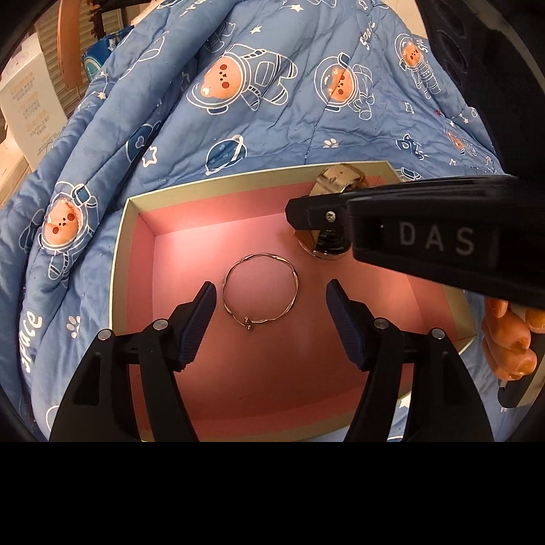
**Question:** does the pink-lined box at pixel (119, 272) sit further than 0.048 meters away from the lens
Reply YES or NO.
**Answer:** YES

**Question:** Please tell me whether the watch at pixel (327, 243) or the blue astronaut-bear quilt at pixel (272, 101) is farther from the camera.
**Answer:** blue astronaut-bear quilt

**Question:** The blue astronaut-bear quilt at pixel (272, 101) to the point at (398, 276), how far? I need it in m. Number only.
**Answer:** 0.208

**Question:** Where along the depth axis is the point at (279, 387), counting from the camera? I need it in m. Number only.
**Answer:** 0.101

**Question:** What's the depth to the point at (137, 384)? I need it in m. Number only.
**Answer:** 0.069

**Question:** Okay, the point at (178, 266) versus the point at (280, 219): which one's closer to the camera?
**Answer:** point at (178, 266)

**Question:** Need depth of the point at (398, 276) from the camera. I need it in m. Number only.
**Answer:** 0.141

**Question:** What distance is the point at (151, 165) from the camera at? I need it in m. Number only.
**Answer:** 0.170

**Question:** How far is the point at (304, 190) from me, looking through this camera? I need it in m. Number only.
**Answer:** 0.153

